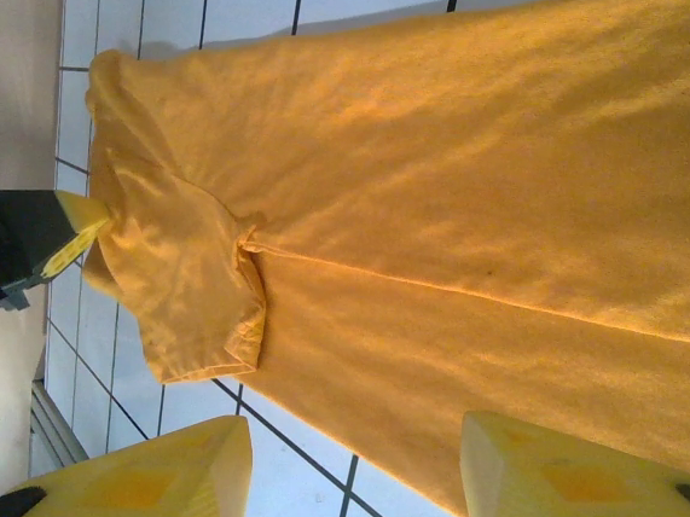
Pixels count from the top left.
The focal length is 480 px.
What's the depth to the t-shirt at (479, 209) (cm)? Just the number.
18.2
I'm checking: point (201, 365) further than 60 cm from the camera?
No
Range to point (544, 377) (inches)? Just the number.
6.6
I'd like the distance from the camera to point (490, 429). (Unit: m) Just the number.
0.079
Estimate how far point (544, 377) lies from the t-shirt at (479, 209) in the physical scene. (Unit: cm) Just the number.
6.5
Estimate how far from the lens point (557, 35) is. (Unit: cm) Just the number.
16.2
